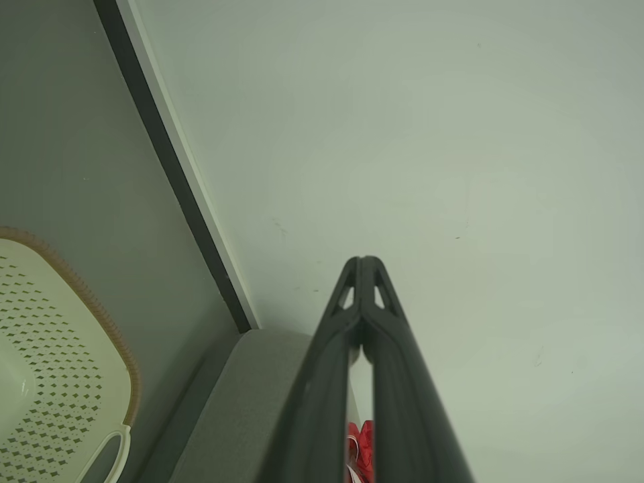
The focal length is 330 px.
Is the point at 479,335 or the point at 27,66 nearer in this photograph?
the point at 27,66

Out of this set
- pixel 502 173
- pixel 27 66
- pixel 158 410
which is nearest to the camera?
pixel 27 66

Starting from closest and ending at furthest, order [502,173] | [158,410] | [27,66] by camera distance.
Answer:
[27,66], [502,173], [158,410]

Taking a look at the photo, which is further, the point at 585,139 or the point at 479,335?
the point at 479,335

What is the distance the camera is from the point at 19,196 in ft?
1.479

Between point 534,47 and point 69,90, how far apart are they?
0.700m

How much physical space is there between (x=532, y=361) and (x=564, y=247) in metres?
0.330

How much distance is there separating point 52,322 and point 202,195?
1.192ft

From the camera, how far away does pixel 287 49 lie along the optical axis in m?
0.523

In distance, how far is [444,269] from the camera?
0.682 metres

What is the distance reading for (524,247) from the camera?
616 millimetres

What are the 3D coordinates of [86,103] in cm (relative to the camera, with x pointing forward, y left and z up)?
(54.9, 37.0, 21.8)

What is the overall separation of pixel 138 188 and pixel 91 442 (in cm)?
42.6

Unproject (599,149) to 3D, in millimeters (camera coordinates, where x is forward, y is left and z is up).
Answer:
(494, -468, 158)

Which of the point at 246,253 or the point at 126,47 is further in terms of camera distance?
the point at 246,253

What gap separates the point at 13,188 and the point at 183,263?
0.344m

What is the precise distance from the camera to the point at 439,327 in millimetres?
765

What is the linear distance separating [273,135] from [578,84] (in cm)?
50.3

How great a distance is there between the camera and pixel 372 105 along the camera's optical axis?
54.2 centimetres

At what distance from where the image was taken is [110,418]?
1.404 ft

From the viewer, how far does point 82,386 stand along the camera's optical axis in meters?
0.429

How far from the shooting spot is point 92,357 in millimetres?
406

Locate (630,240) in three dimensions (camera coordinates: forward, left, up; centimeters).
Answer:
(55.4, -60.0, 0.4)
